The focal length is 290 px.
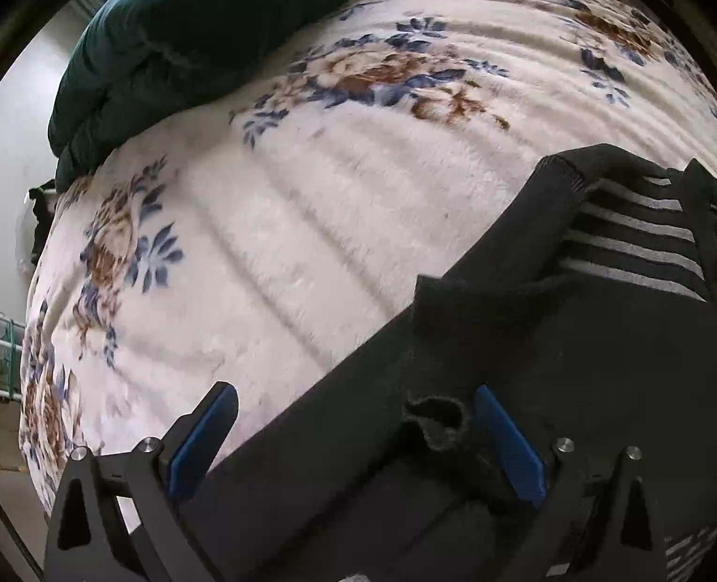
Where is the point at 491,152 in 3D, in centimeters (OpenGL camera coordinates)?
(7.5, 7.9, -13.7)

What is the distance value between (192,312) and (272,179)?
0.09 metres

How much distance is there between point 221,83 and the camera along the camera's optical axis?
7.83 inches

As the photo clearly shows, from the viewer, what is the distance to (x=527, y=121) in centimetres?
13.8

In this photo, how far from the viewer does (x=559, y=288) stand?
10.6 centimetres

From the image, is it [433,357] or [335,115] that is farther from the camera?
[335,115]

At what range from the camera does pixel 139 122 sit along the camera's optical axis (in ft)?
0.82

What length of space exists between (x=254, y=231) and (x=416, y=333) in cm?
10.5

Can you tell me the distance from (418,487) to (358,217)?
0.13 metres

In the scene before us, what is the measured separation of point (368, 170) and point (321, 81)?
0.12 meters

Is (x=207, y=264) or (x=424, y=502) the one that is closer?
(x=424, y=502)

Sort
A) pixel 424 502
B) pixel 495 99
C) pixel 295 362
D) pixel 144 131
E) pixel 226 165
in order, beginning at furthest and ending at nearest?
pixel 144 131 → pixel 226 165 → pixel 495 99 → pixel 295 362 → pixel 424 502

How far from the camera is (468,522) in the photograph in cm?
8.3

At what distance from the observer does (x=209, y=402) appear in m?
0.09

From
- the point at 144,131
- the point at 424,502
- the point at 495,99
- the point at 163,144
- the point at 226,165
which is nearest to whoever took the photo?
the point at 424,502

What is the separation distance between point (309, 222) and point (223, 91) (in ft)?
0.68

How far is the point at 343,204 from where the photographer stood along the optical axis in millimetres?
144

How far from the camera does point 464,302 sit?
101 mm

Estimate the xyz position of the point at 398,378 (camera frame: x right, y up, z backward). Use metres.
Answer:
(0.015, -0.032, -0.100)

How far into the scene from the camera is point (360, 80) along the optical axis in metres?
0.17

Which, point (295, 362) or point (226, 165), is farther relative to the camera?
point (226, 165)

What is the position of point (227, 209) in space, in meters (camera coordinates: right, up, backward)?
(-0.082, 0.052, -0.162)

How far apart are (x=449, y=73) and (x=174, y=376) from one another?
27.8 centimetres
